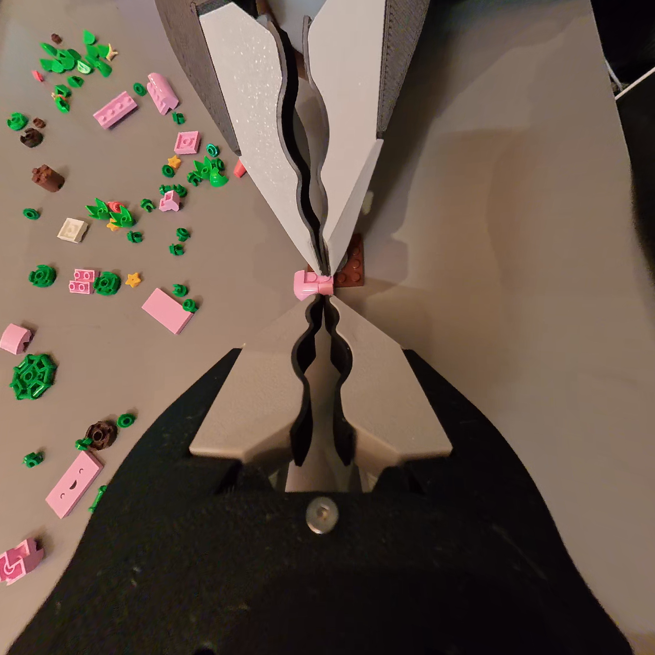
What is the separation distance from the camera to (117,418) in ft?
0.530

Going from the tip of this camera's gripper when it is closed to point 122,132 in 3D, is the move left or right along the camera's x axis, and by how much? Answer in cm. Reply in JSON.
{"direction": "left", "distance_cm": 16.3}

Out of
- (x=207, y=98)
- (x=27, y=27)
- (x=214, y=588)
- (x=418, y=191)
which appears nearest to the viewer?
(x=214, y=588)

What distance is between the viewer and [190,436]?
0.223ft

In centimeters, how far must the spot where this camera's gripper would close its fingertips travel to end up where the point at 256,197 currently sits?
9.2

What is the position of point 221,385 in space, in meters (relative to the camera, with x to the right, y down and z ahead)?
(-0.032, 0.017, 0.082)

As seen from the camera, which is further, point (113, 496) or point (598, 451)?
point (598, 451)

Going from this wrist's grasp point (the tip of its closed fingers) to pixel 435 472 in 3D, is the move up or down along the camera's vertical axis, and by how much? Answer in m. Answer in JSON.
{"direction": "down", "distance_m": 0.047}

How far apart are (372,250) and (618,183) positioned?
0.441 ft

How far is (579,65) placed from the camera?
0.549ft

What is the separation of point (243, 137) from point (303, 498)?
4.98 inches

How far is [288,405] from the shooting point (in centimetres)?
7.6

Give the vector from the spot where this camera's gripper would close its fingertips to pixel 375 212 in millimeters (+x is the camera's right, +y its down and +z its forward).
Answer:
(29, -55, 14)

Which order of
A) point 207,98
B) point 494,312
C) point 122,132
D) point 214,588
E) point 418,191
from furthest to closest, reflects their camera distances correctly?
point 122,132 → point 418,191 → point 494,312 → point 207,98 → point 214,588

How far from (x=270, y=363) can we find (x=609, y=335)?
6.29 inches

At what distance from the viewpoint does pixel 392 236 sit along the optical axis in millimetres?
162

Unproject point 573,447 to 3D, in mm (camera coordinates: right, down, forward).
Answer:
(110, 54, 123)

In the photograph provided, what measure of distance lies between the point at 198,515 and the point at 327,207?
0.373 feet

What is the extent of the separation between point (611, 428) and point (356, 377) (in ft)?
0.417

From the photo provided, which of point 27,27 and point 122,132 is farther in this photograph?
point 27,27

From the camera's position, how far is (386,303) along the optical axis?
0.501 feet

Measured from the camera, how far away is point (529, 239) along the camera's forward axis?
0.148 meters

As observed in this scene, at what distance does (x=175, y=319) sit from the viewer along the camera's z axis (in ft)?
0.551

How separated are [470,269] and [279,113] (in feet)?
0.386

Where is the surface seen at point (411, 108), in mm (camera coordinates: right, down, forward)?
(55, -143, 180)

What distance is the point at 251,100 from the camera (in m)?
0.103

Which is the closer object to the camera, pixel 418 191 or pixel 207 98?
pixel 207 98
